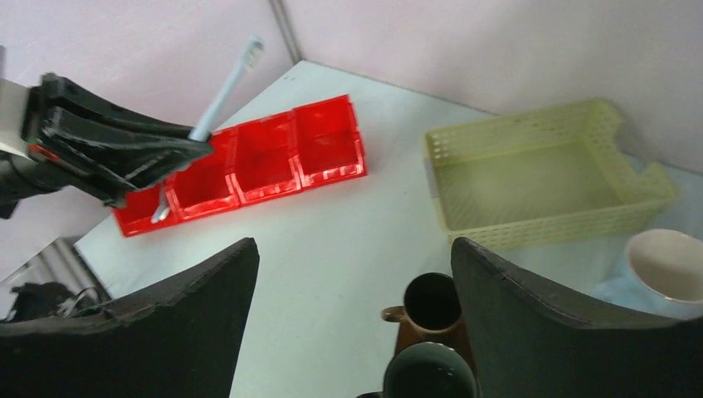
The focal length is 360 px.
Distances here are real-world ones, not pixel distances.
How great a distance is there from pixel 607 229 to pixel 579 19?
0.30 m

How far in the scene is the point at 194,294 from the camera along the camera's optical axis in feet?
0.29

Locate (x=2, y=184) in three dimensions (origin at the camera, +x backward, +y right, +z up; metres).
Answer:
(-0.292, -0.285, 0.012)

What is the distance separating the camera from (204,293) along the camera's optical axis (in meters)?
0.09

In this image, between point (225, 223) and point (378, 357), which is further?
point (225, 223)

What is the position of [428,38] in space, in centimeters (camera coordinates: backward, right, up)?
(-69.5, 15.1, 31.3)

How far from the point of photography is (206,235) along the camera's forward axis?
675 millimetres

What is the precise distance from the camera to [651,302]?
1.142 feet

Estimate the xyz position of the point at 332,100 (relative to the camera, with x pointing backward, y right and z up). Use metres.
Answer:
(-0.711, -0.038, 0.196)

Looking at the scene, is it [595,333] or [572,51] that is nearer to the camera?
[595,333]

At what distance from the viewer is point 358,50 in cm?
84.6

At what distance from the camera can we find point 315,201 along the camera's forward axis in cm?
66.5

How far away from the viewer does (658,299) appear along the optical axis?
34.1 centimetres

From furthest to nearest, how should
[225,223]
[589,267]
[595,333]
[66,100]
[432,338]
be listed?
[225,223] → [589,267] → [432,338] → [66,100] → [595,333]

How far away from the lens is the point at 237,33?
0.88 metres

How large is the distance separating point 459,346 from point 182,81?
2.625 ft

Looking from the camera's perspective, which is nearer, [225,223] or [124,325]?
[124,325]

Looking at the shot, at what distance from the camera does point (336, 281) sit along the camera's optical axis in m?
0.55

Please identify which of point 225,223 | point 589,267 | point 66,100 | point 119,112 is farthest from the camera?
point 225,223

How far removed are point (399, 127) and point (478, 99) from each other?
16.7 cm

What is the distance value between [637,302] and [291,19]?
3.034 ft

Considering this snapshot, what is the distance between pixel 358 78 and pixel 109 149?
0.67 metres

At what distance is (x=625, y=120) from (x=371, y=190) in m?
0.42
